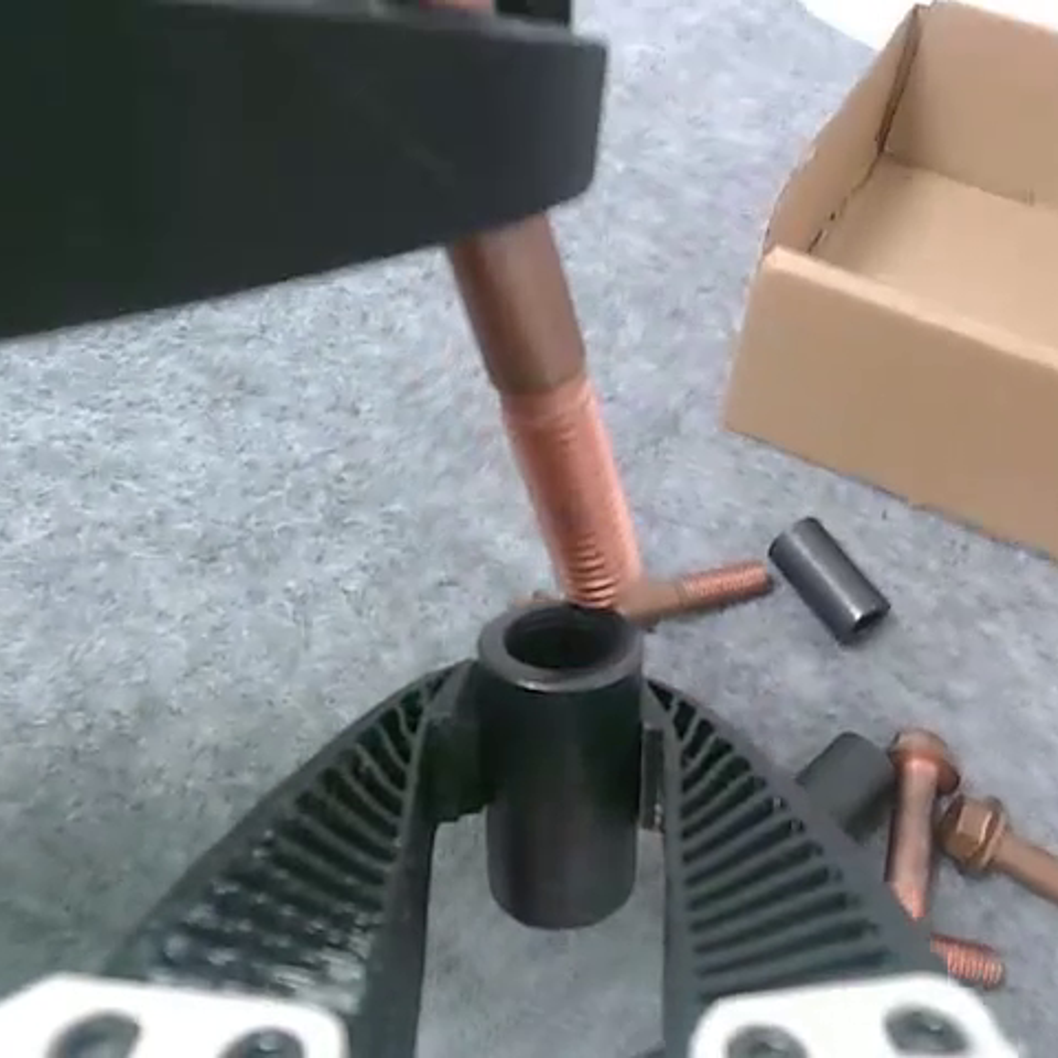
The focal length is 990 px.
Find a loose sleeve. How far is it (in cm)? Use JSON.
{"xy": [827, 576], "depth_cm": 27.6}
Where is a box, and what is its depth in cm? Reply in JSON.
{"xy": [992, 422], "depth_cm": 26.8}
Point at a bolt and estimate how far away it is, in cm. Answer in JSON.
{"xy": [547, 422], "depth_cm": 11.7}
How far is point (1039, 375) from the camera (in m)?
0.25
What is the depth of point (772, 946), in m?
0.08
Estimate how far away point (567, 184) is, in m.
0.09
